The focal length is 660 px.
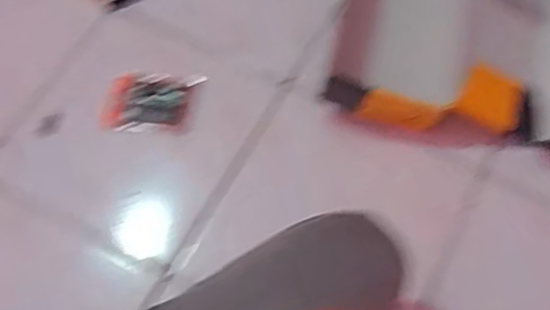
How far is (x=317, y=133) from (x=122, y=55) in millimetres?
325

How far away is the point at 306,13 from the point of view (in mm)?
1013

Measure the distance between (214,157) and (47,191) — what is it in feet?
0.75

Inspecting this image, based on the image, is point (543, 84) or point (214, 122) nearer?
point (543, 84)

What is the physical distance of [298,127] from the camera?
896 mm

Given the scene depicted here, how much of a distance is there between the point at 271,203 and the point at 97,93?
30.1cm

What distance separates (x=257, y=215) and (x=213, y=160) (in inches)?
4.12

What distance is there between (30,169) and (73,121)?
0.09 meters

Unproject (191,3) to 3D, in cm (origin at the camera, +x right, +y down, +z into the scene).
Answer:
(-12.6, -23.5, 102.7)

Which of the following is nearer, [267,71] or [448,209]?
[448,209]

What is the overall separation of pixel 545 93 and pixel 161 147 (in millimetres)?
535

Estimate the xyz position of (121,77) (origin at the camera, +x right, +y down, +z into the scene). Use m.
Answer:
(-0.217, -0.114, 0.983)

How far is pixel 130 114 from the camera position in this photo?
942 millimetres

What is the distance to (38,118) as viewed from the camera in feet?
3.18

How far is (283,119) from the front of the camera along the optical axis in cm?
90.8

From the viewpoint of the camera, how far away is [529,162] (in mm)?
848

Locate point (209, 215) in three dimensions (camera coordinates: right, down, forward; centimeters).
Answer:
(-8.2, 7.7, 89.4)

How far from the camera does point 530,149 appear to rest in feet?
2.79

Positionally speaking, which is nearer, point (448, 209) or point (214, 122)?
point (448, 209)

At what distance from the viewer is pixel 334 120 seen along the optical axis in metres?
0.88

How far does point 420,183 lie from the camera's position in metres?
0.86
